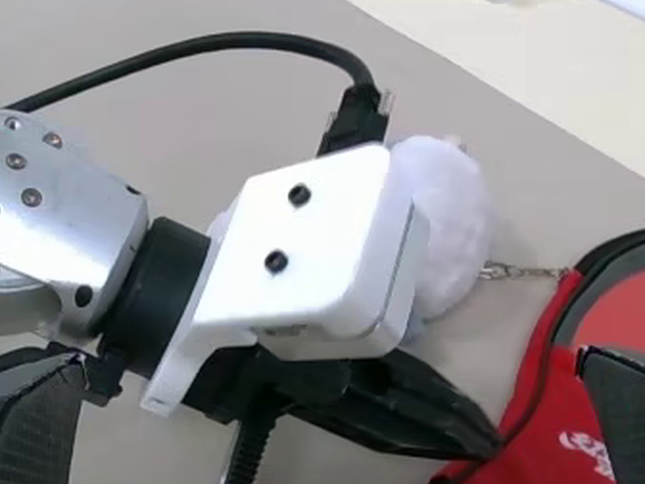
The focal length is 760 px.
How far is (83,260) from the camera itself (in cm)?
20.2

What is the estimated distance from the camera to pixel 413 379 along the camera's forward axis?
236 millimetres

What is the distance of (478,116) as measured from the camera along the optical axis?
54.6 centimetres

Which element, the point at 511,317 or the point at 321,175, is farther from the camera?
the point at 511,317

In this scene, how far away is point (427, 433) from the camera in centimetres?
24.3

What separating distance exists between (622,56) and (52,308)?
1.861 ft

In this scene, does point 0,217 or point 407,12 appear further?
point 407,12

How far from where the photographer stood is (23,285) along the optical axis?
0.642ft

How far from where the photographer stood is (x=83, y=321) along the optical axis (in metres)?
0.206

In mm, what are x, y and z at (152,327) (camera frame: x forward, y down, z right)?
(212, 25, -49)

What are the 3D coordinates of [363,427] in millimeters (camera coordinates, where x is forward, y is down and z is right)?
(237, 59, 13)

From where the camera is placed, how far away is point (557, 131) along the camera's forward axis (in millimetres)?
544

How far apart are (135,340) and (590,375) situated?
14.0 centimetres

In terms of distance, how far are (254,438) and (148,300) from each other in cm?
5.3

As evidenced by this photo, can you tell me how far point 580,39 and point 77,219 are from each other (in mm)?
559

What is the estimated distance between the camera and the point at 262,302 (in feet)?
0.578

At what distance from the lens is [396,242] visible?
0.176 metres

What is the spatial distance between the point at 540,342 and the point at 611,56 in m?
0.383

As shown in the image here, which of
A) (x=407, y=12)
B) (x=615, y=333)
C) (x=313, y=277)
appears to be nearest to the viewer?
(x=313, y=277)

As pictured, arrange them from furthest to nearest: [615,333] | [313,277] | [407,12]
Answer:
[407,12], [615,333], [313,277]

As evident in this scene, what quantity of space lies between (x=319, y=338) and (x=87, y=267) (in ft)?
0.231

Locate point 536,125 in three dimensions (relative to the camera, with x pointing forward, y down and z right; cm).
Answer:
(54.6, -7.9, 14.7)

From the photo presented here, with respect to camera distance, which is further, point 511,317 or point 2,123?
point 511,317
